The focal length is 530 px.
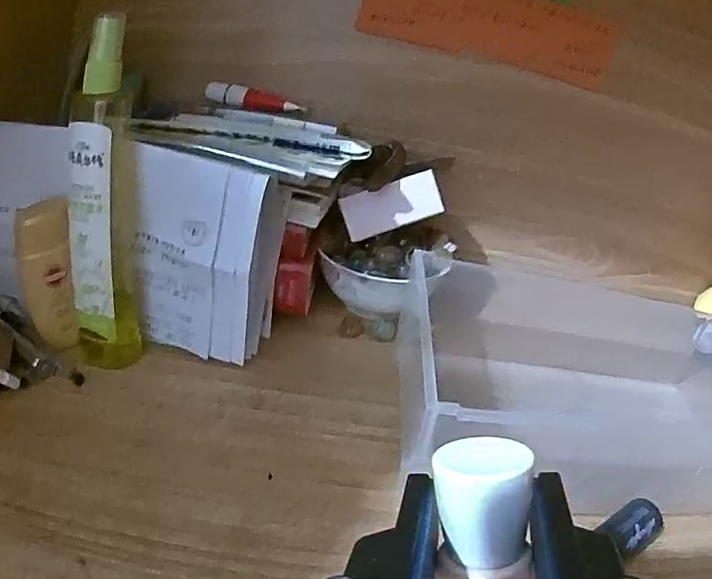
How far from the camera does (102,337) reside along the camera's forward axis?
320 millimetres

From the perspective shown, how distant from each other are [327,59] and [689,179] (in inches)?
13.49

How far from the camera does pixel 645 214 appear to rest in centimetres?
44.3

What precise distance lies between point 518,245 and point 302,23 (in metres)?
0.275

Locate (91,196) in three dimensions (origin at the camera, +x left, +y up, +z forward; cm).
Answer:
(15.5, 5.7, 27.8)

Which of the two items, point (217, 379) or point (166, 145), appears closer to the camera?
point (166, 145)

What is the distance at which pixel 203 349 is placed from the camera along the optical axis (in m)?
0.346

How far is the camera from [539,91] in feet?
1.323

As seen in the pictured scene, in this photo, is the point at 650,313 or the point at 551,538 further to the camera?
the point at 650,313

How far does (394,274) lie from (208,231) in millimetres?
140

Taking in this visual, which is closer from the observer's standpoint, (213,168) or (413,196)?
(213,168)

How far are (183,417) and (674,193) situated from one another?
0.453 m

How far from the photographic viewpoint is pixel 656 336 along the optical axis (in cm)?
37.5

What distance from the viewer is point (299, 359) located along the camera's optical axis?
0.368 metres

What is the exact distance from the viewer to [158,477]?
0.261 m

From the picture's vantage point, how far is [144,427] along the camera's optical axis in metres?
0.291

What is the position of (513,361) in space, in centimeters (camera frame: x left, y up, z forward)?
(-12.1, -5.5, 39.4)

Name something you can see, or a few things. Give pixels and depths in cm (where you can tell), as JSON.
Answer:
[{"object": "green spray bottle", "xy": [99, 197], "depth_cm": 27.9}, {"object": "clear plastic bin", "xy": [600, 395]}, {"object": "white cap", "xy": [484, 504], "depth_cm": 9.6}]
